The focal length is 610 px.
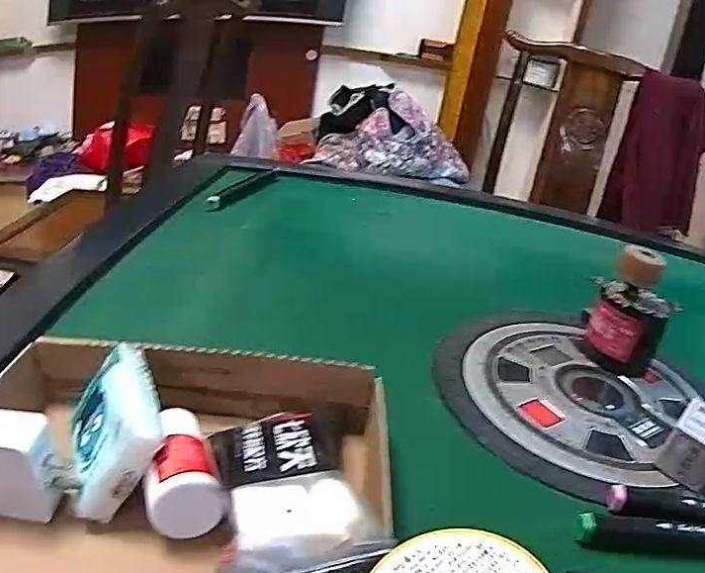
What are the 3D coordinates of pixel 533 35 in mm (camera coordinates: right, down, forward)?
(639, -1000, 2142)

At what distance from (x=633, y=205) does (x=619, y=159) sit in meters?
0.119

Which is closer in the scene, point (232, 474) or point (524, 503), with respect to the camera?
point (232, 474)

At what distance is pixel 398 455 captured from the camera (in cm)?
32.1

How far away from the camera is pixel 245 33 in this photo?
225.6 cm

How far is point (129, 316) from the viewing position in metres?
0.430

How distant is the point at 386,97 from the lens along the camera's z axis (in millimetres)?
1947

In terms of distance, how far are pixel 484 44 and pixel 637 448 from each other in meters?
2.078

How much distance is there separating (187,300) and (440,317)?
19.7 centimetres

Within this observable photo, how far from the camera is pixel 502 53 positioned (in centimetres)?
218.6

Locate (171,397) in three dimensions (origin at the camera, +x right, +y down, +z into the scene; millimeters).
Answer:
(-103, 58, 330)

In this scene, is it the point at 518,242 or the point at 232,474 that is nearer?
the point at 232,474

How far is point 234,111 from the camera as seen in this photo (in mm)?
2387

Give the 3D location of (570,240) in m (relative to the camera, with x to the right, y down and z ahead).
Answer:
(0.257, -0.061, 0.699)

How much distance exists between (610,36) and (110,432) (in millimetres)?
2282

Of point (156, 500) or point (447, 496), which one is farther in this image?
point (447, 496)

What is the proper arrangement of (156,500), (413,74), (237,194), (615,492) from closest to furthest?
(156,500) < (615,492) < (237,194) < (413,74)

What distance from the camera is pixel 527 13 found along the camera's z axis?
2113 millimetres

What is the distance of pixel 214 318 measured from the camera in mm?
435

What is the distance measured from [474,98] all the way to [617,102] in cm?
97.0

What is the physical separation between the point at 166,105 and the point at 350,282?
0.803m

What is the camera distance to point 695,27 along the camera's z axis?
1.706 m

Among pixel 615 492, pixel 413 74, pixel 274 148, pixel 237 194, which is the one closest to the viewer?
pixel 615 492
